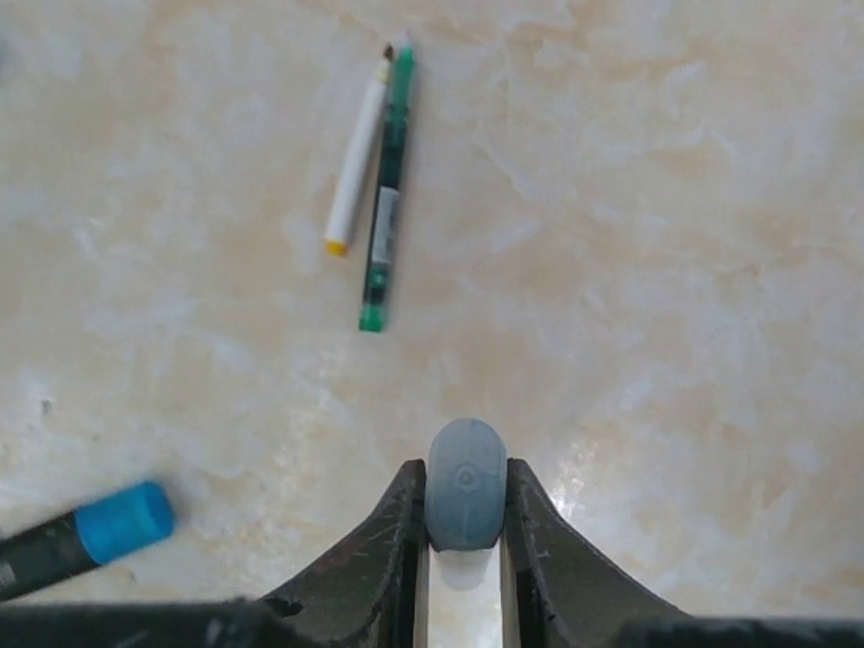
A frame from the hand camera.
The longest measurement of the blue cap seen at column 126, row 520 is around 3.8 cm.
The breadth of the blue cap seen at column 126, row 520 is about 2.5 cm.
